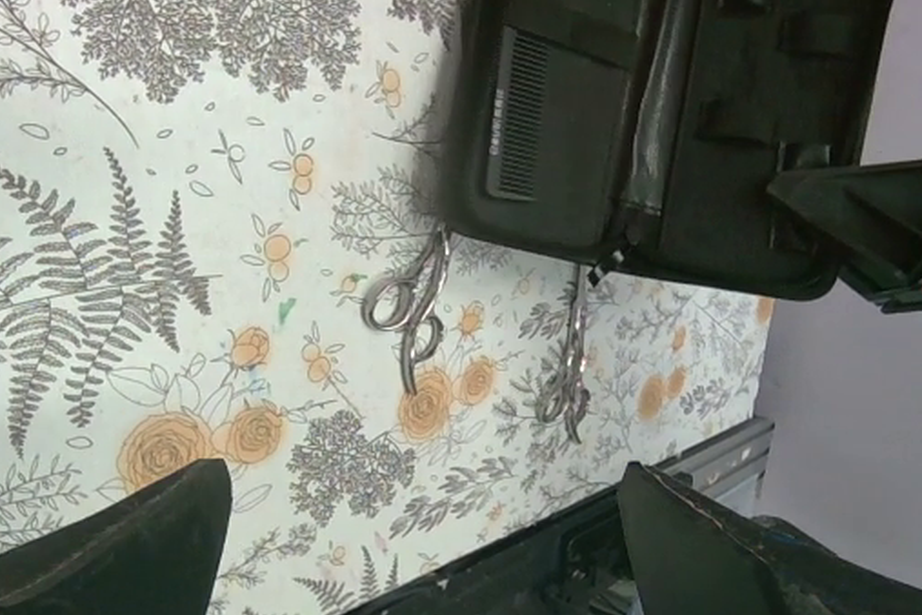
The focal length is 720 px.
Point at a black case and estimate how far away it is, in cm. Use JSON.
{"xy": [782, 26], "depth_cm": 35.0}
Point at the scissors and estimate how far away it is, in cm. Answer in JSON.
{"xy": [428, 272], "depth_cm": 36.7}
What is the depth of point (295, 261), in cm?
30.9
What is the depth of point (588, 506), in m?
0.556
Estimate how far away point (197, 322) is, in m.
0.285
